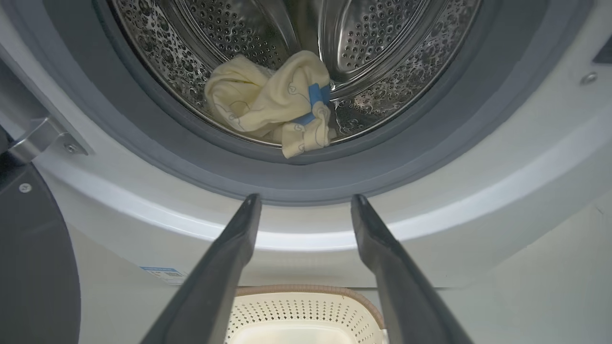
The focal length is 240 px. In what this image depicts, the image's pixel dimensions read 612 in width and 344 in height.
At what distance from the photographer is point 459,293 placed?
44.4cm

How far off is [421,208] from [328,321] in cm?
27.5

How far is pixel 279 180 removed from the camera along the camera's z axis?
0.813 ft

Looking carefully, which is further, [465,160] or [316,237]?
[316,237]

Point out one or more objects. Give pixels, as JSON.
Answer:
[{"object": "metal hinge", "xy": [41, 138]}, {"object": "washing machine door", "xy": [33, 267]}, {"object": "small blue sticker", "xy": [162, 273]}, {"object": "shiny steel drum", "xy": [382, 33]}, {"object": "clothes", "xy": [272, 102]}, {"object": "grey gasket", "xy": [168, 157]}]

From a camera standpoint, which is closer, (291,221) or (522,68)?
(522,68)

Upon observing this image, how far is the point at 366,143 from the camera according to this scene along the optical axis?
9.23 inches

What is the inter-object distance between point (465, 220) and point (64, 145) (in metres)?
0.35

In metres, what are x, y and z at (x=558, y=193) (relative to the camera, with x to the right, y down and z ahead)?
(0.207, 0.022, 0.182)

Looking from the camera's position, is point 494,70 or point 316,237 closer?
point 494,70

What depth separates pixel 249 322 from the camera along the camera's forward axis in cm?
39.8

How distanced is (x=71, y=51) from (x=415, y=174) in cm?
26.0

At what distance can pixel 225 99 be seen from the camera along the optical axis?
0.829ft

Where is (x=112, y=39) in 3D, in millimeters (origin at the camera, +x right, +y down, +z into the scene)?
(-163, -107, 191)

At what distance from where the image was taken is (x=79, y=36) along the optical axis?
0.15 m

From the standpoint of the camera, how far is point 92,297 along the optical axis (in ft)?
1.44

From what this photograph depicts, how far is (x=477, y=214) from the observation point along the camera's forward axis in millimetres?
214

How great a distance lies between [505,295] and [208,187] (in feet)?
1.90
